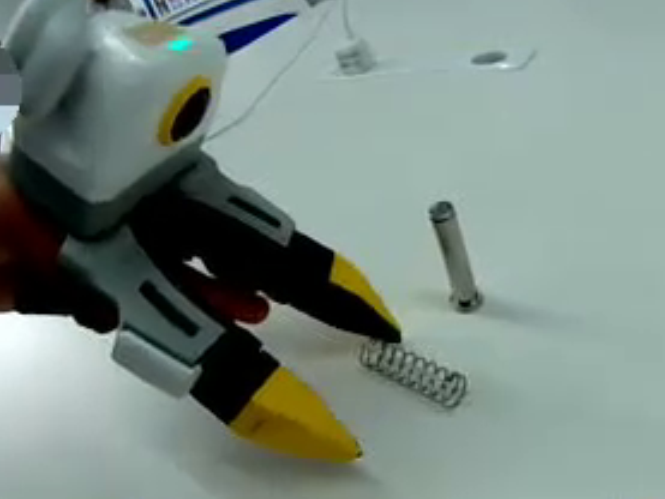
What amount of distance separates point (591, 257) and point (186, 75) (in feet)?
0.678

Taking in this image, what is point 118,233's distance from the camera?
0.174 m

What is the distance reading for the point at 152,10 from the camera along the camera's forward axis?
11.271ft

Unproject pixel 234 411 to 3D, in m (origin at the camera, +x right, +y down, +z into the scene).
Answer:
(-0.036, 0.057, 0.171)

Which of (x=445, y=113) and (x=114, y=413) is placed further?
(x=445, y=113)

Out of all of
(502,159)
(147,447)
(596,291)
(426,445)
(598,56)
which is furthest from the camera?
(598,56)

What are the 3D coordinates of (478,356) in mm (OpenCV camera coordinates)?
(65, 48, 216)

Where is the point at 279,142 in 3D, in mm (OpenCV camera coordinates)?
(-55, -109, 508)

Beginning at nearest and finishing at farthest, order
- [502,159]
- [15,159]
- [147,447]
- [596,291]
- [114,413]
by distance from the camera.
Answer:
[15,159] → [596,291] → [147,447] → [114,413] → [502,159]

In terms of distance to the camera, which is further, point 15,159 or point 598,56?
point 598,56

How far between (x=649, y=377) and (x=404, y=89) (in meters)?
0.401

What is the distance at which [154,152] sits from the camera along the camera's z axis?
6.34 inches

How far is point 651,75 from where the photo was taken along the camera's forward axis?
36.2cm

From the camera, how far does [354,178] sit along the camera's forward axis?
1.280 feet

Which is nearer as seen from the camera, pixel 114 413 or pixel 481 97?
pixel 114 413

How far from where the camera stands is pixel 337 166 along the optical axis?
415 mm

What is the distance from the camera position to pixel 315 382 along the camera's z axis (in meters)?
0.242

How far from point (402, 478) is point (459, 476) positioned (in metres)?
0.023

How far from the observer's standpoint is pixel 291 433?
0.175 meters

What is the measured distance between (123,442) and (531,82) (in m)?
0.431

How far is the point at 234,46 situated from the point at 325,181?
127.58 inches

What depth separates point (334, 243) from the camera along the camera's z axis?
13.00 inches

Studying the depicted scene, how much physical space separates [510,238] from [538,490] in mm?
148
